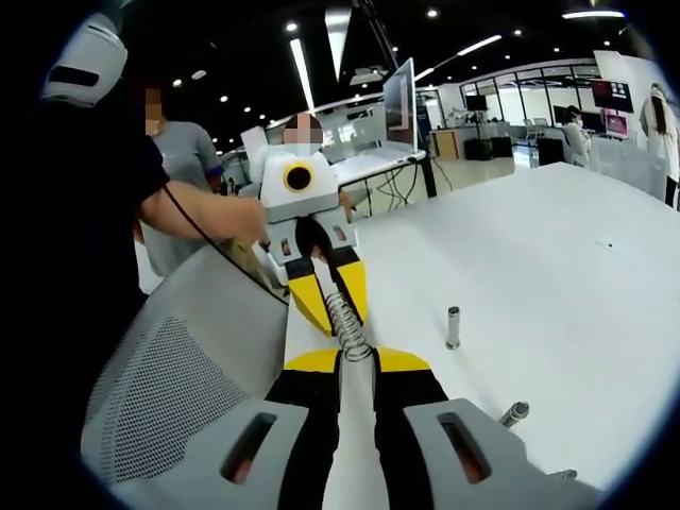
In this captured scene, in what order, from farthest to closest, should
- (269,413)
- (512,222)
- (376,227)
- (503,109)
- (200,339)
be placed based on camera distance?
(503,109), (376,227), (512,222), (200,339), (269,413)

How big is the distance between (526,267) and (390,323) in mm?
229

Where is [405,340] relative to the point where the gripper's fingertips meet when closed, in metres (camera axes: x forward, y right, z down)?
(0.120, 0.061, 0.046)

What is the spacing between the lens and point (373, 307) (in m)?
0.314

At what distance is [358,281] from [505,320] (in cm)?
18.9

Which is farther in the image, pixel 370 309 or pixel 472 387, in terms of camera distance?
pixel 370 309

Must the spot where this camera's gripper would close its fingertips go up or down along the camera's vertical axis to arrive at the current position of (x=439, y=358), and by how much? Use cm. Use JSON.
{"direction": "down", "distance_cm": 5.5}

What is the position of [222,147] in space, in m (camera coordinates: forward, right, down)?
(4.646, -3.264, -2.602)

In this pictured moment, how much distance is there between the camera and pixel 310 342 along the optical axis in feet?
0.930

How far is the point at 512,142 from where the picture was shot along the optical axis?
13.821 ft

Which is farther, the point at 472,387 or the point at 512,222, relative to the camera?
the point at 512,222

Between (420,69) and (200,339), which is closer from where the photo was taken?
(200,339)

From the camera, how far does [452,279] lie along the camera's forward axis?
311mm

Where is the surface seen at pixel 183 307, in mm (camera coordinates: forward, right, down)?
(207, -200, 70)

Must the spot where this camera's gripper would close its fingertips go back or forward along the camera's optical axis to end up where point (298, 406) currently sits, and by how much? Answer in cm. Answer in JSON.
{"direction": "back", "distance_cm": 6.8}

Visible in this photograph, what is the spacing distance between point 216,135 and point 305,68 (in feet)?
9.099

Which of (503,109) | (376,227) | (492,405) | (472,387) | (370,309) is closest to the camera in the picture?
(492,405)

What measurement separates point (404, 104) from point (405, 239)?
1.155 feet

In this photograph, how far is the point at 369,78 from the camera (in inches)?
159.21

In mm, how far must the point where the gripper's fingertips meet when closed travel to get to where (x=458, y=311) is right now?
115

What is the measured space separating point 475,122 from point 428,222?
555.2 cm

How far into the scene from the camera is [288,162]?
174mm

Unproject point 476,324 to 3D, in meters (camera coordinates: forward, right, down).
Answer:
(0.227, 0.149, 0.090)

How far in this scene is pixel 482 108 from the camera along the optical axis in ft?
12.121

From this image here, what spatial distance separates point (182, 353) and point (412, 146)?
1.896 ft

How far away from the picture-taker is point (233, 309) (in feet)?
0.891

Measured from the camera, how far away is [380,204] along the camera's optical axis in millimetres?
2781
